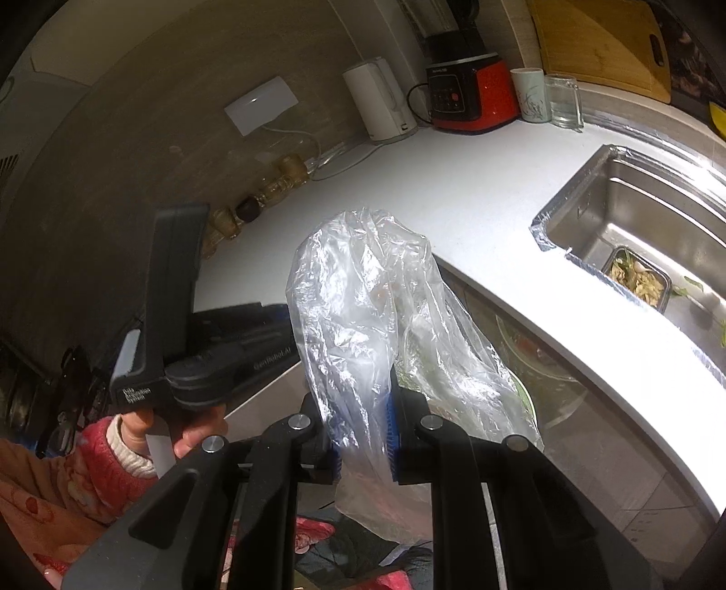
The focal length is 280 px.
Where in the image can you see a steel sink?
(644, 226)

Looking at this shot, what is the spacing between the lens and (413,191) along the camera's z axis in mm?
477

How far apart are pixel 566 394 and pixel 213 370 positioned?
1.204 ft

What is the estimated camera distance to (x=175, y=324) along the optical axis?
10.8cm

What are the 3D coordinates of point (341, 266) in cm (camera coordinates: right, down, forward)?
(-0.8, -1.4, 11.6)

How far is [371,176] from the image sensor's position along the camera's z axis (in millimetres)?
589

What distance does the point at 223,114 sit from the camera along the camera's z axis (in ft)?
1.92

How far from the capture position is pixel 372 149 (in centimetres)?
72.0

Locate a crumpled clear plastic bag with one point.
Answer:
[363, 317]

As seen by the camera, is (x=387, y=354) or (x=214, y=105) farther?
(x=214, y=105)

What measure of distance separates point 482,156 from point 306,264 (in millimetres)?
507

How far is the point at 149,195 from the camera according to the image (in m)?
0.59

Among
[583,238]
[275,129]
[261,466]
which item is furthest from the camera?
[275,129]

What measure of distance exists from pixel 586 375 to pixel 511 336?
133mm

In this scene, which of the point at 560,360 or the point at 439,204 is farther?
the point at 439,204

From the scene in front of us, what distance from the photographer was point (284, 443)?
0.07 meters

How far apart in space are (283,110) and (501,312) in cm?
73.5

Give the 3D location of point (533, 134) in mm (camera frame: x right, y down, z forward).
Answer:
(380, -364, 453)

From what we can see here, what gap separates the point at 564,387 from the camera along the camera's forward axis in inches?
10.33
